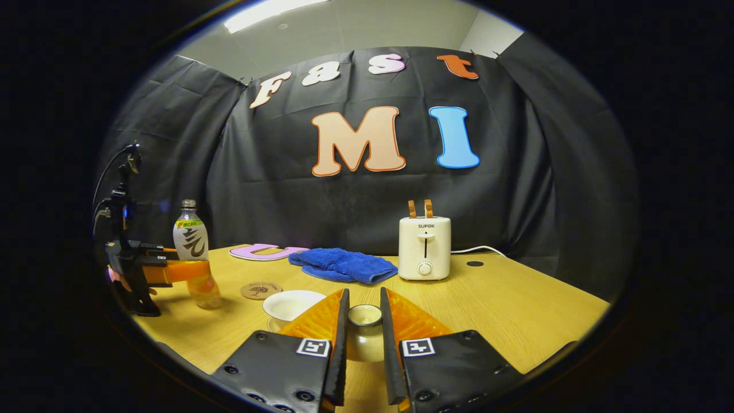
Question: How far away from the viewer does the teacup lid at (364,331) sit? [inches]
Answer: 3.9 in

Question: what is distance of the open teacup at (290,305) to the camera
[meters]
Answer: 0.201 m

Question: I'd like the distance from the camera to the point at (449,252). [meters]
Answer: 0.397 m

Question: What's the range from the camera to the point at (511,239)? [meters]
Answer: 0.545 m

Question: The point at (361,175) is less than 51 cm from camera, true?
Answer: no

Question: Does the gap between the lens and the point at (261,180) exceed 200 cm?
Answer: no

